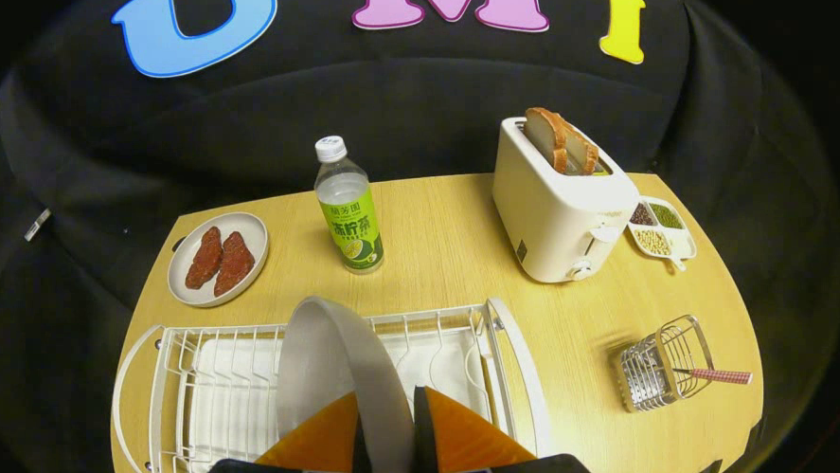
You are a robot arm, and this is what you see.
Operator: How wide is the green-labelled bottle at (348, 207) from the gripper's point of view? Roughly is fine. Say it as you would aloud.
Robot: two inches
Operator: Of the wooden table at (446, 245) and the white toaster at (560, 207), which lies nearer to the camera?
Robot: the white toaster
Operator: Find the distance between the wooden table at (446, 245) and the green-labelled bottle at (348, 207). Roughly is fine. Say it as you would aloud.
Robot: seven inches
